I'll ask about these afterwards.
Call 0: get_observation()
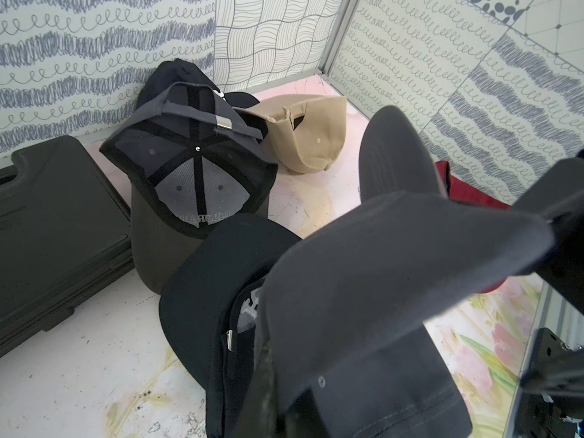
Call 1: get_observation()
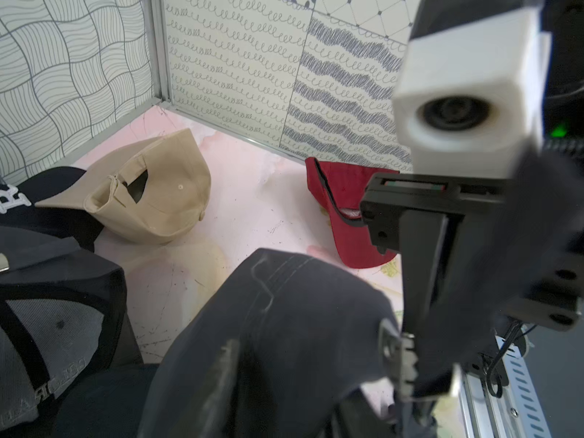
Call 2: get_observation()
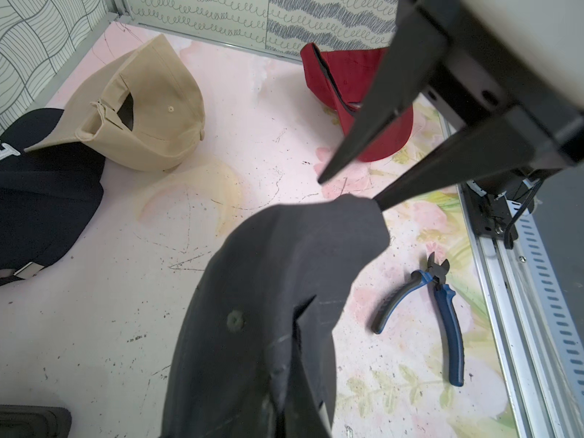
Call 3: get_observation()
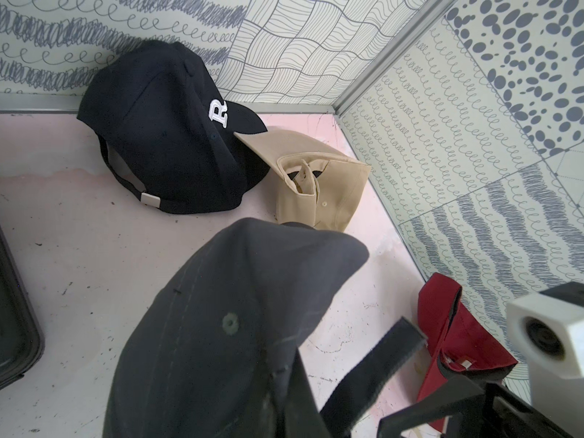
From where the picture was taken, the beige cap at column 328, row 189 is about 41 cm away.
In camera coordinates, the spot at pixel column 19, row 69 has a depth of 23 cm.
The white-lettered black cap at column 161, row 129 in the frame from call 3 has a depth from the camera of 25 cm.
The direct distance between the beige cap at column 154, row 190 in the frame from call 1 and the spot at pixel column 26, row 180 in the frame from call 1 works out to 22 cm.
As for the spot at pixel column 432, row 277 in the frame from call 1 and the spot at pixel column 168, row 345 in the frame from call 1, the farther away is the spot at pixel column 168, row 345 in the frame from call 1.
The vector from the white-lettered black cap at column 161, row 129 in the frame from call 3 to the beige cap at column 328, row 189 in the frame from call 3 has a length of 26 cm.
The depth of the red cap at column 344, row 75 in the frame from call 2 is 49 cm.
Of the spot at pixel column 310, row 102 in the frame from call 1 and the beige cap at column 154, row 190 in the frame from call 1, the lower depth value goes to the beige cap at column 154, row 190 in the frame from call 1.
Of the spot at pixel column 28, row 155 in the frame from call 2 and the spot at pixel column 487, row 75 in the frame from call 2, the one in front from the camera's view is the spot at pixel column 487, row 75 in the frame from call 2.
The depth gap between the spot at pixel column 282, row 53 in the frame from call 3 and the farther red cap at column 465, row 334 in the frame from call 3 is 9 cm.
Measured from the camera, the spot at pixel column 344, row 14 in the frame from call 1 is 46 cm away.
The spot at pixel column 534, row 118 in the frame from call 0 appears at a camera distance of 51 cm.
